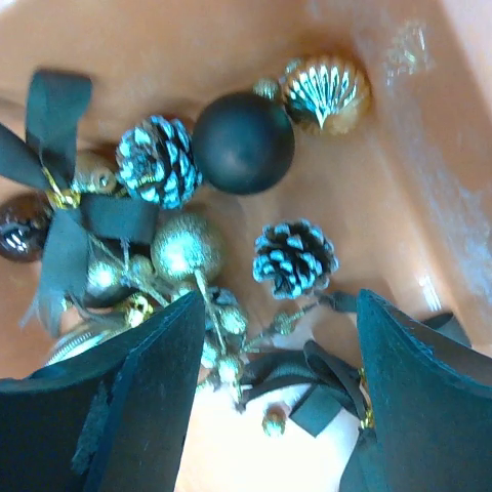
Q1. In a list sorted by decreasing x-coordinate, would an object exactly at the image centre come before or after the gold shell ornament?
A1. After

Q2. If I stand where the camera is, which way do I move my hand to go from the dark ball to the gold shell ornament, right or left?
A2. Right

